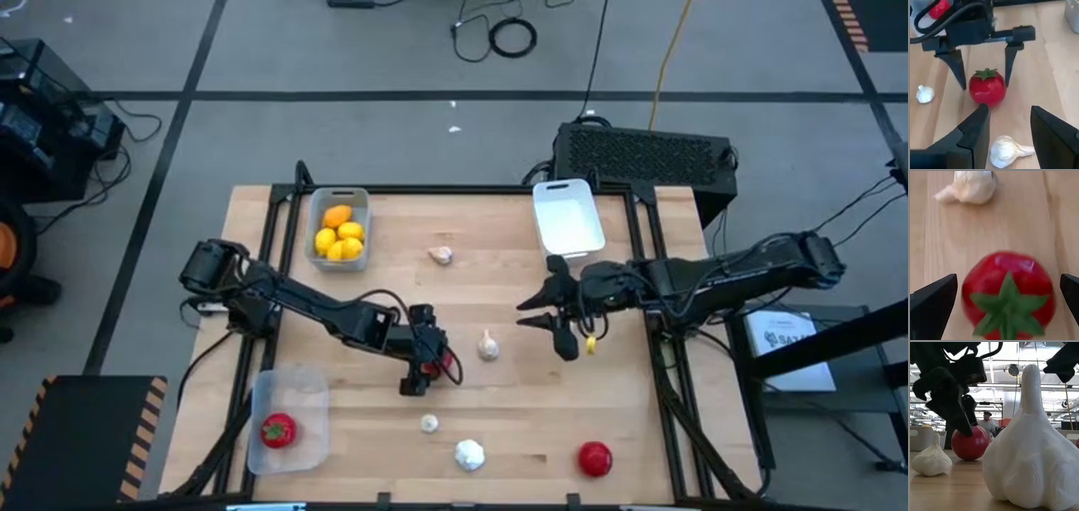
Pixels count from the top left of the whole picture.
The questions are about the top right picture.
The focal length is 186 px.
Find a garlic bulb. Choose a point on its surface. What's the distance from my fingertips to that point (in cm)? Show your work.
Where the fingertips would meet: pixel (1013, 112), depth ≈ 10.9 cm
Garlic bulb: pixel (1006, 150), depth ≈ 26.0 cm
Forward = object depth − fingertip depth = 26.0 − 10.9 = 15.1 cm
Right of the fingertips ≈ 0.5 cm
Down from the fingertips ≈ 7.9 cm
Straight-line distance = √(forward² + right² + down²) = √(15.1² + 0.5² + 7.9²) = 17.0 cm
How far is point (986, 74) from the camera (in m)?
0.322
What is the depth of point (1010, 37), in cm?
28.9
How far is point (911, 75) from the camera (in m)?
0.441
